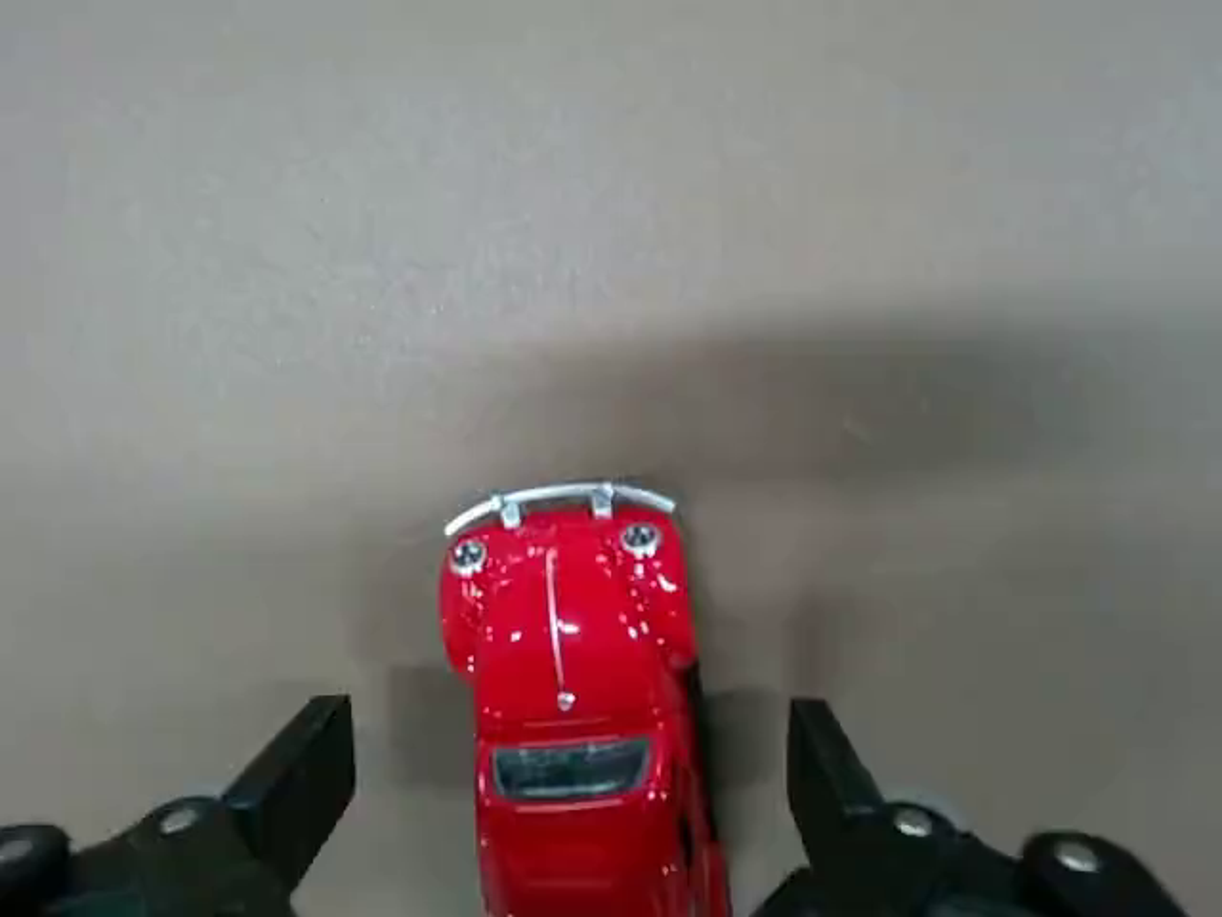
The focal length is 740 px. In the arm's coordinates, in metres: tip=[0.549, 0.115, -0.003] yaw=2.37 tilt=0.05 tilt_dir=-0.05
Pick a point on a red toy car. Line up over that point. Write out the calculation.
Red toy car: at (569, 688)
Where the gripper would land: (575, 709)
Gap right in the picture ≈ 0.003 m
Gap up in the picture ≈ 0.020 m
Picture right, in the arm's axes = (cos(yaw), sin(yaw)) = (cos(2.37), sin(2.37)) = (-0.717, 0.697)
Picture up, in the arm's axes = (-sin(yaw), cos(yaw)) = (-0.697, -0.717)
Move = gap right × picture right + gap up × picture up = 0.003 × (-0.717, 0.697) + 0.020 × (-0.697, -0.717) = (-0.016, -0.012) m
New position = tip + move = (0.549, 0.115) + (-0.016, -0.012) = (0.533, 0.103) m
Distance to move = √((-0.016)² + (-0.012)²) = 0.02000 m
Lined up already (within 0.02 m)? 0.02000 ≥ 0.02, so no
